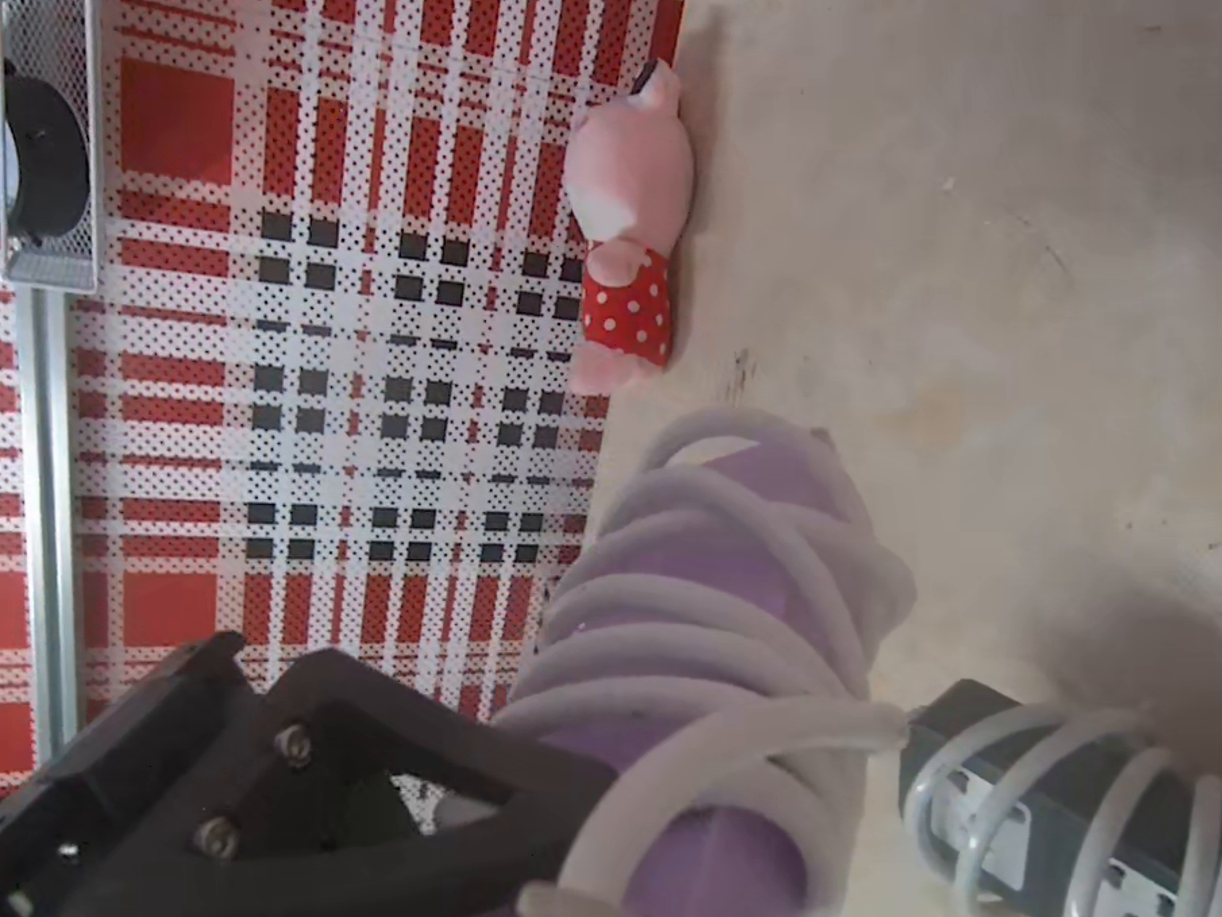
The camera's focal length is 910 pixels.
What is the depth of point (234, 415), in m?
0.723
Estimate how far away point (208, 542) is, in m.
0.754
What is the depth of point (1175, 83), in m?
0.312
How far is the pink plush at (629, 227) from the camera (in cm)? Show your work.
Real size ≈ 7.0 cm
Edge pixels: (579, 227), (682, 227)
Size in the image = 682 - 579 = 103 px
Depth = focal length · real size / size in the image = 910 · 7.0 / 103 = 61.8 cm
